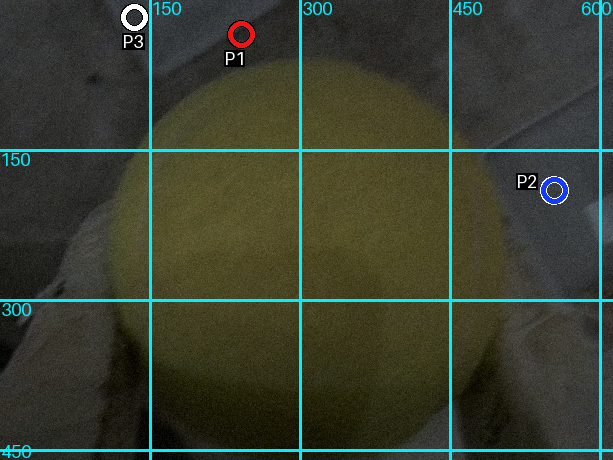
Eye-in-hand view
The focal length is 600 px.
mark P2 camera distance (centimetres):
55.7
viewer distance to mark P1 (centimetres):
52.2
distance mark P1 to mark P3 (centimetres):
9.4
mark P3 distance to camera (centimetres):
51.0
